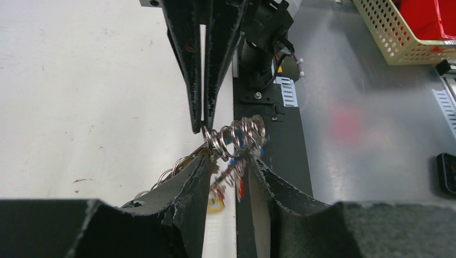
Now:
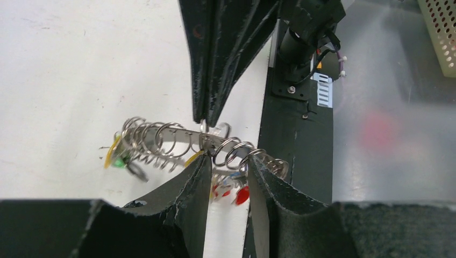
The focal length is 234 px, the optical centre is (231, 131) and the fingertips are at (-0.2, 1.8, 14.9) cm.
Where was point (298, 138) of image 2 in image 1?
[271, 140]
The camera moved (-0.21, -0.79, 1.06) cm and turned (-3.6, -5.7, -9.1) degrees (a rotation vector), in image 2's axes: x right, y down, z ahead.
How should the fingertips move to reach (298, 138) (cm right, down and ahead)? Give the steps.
Match in image 1: (271, 140)
Lens distortion: small
With the camera's turn undone = (271, 140) rotated by (3.6, 5.7, 9.1) degrees = (294, 134)
Parallax in x = 294 - 298 = -4 px, too small to triangulate
Estimated depth ~ 39.3 cm
Right of the camera = (x - centre x) * depth / focal length = (298 - 231) * 39.3 / 234 = 11.3 cm
Down from the camera = (y - centre y) * depth / focal length = (138 - 131) * 39.3 / 234 = 1.2 cm
From the fingertips = (right, down, depth) - fingertips = (11.3, 1.2, 39.3) - (-0.2, 1.8, 14.9) = (11.5, -0.6, 24.4) cm
Would the fingertips close on that exact spot? no
